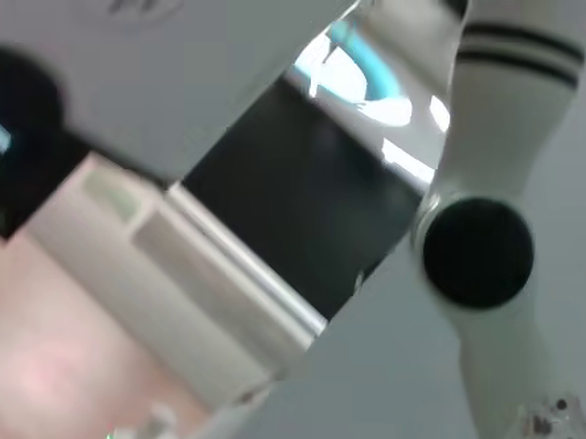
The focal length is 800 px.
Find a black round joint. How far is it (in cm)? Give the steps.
Position in the image: (475, 253)
Endpoints: (422, 253), (533, 253)
Size in the image = 533 - 422 = 111 px
True size ≈ 5.2 cm
Depth = focal length × true size / size in the image = 800 × 5.2 / 111 = 37.5 cm
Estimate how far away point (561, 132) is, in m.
0.752
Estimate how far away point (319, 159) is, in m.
5.165
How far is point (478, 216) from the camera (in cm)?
37.4
